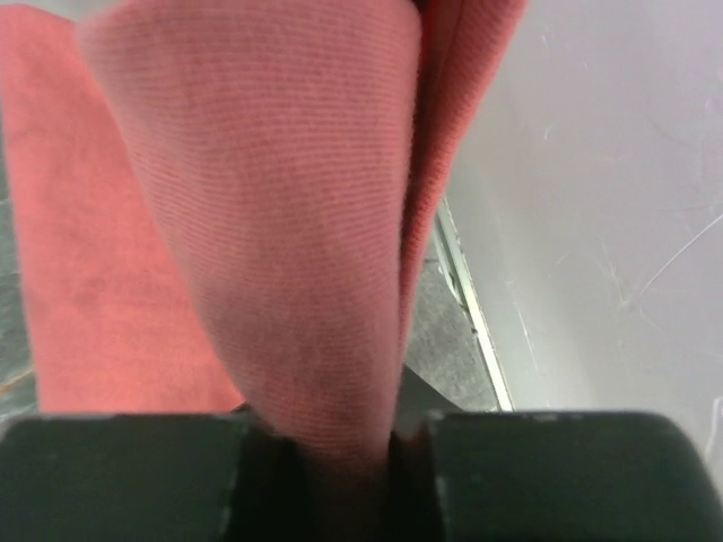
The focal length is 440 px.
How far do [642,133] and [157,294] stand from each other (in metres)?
0.241

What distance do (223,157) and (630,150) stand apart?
211 mm

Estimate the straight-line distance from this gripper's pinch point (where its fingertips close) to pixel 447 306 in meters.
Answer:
0.139

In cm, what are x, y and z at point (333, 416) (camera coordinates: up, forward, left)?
(-2.1, 6.6, 0.4)

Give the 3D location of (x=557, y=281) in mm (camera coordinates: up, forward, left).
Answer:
(-6, 281, -127)

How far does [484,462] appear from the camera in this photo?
38 mm

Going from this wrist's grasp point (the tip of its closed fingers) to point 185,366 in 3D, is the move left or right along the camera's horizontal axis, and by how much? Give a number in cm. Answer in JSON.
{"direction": "left", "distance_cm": 8.5}

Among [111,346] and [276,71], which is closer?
[276,71]

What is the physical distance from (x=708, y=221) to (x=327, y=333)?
19.7 centimetres

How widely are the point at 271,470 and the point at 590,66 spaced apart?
233 mm

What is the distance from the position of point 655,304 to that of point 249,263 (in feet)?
0.751

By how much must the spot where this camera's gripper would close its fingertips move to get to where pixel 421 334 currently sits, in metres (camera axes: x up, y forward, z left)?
(-0.018, 0.121, -0.040)

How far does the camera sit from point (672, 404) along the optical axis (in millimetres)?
231

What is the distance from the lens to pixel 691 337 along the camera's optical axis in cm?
20.8

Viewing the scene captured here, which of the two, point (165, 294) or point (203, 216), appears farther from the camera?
point (165, 294)

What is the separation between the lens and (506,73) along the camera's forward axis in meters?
0.258

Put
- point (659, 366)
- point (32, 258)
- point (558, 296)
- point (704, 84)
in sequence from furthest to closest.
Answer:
point (558, 296) > point (659, 366) > point (32, 258) > point (704, 84)

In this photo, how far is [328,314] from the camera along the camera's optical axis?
63mm

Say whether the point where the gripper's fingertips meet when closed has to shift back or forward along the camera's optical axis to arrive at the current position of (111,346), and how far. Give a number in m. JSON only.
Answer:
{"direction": "forward", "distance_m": 0.065}

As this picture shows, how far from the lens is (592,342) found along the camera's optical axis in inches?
10.56

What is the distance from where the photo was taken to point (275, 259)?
0.199 feet

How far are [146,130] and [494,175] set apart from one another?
27.3cm

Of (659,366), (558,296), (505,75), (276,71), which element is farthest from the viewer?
(558,296)

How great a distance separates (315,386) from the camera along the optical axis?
0.213 feet

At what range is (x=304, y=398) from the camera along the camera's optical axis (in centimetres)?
6.6

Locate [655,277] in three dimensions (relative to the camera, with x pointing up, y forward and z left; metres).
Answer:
(-0.003, 0.214, -0.145)

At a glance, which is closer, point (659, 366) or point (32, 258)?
point (32, 258)
